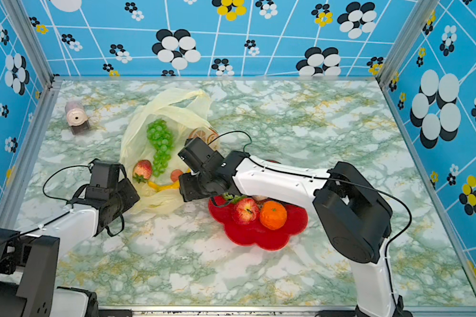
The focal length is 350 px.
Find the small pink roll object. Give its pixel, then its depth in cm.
(76, 113), 102.2 cm
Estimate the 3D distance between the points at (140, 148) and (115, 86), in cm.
28.6
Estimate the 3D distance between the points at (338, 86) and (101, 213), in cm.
90.0
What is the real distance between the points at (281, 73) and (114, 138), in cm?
62.7
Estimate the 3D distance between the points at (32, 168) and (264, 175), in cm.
71.2
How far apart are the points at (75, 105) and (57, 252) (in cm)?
62.1
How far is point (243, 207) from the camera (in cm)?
86.2
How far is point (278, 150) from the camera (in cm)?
104.4
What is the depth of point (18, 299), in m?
0.432
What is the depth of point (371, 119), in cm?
111.6
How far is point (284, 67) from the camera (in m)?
1.241
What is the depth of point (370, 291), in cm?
60.2
